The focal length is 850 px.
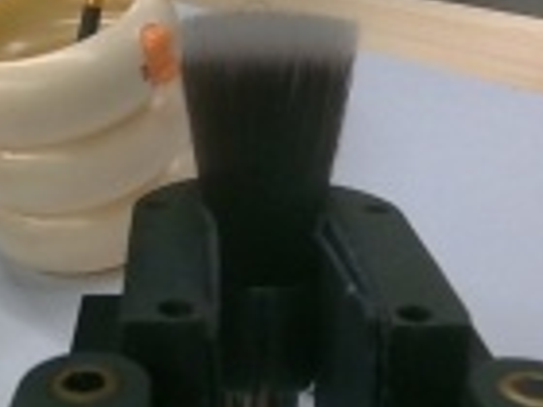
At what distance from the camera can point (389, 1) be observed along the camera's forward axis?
0.536 meters

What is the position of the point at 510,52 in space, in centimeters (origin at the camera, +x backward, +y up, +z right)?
(-46.8, 8.1, 12.6)

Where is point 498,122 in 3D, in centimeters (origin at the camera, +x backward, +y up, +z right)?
(-38.6, 3.6, 9.9)

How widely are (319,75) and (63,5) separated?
0.984ft

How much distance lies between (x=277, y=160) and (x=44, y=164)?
0.238 meters

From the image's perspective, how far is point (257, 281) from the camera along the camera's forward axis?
0.272 ft

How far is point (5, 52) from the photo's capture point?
0.345 m

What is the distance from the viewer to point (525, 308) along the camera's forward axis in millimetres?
297

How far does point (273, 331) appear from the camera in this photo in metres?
0.084

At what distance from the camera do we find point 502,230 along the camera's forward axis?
33.0 centimetres

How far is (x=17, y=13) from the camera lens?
1.139 ft

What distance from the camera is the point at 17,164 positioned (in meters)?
0.303

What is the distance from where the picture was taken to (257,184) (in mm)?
79

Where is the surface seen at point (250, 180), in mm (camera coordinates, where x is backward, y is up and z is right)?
(-79, 2, -2)
